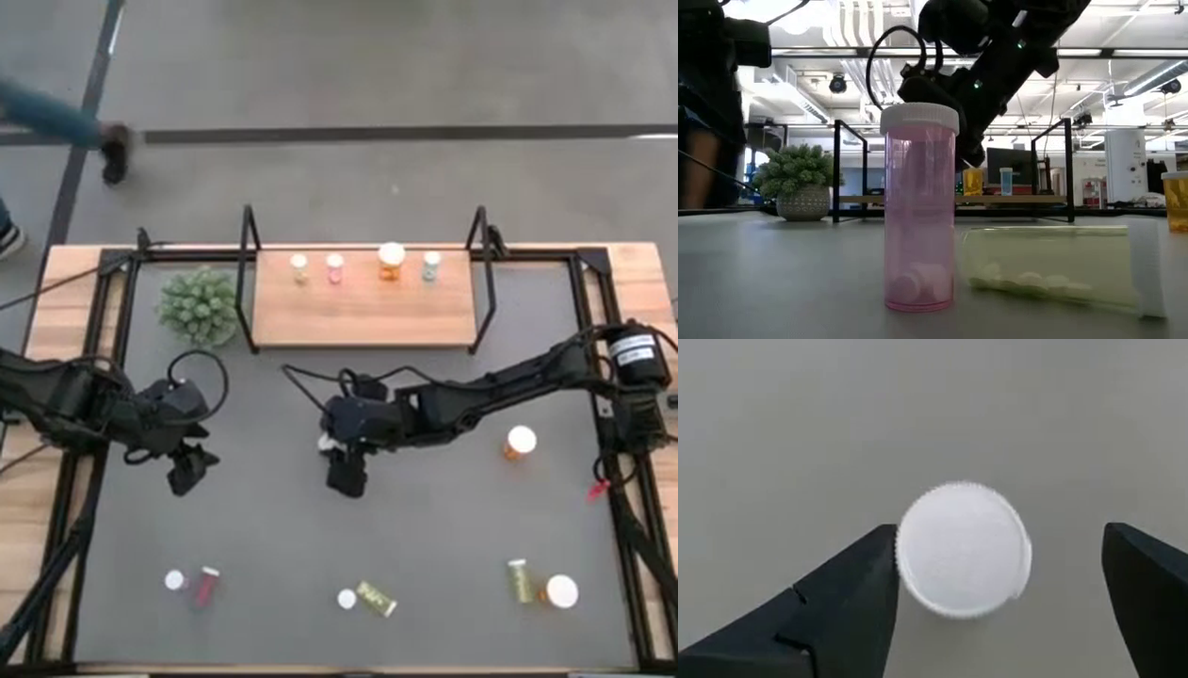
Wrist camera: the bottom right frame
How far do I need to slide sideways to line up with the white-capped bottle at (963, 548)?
Left by 1.1 centimetres.
